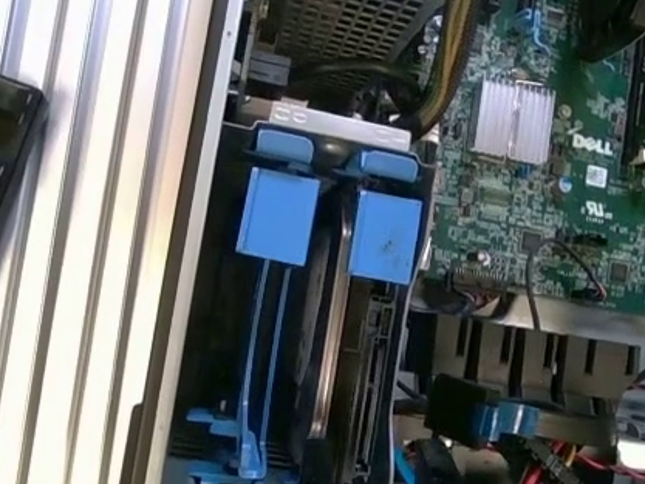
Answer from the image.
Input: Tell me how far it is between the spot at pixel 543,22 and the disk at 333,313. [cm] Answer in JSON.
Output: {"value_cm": 25.7}
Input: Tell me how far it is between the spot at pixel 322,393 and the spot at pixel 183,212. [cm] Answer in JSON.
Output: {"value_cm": 7.1}
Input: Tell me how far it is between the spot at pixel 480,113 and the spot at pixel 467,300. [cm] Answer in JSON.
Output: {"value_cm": 10.3}
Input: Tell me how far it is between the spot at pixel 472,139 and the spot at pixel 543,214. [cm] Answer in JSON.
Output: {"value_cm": 6.0}
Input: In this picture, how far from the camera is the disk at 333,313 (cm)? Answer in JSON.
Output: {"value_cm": 19.2}
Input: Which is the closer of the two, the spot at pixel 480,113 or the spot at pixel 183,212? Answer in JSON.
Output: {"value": "spot at pixel 183,212"}
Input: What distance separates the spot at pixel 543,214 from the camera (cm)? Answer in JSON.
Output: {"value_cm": 34.8}
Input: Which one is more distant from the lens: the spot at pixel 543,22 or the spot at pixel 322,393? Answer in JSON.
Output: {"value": "spot at pixel 543,22"}
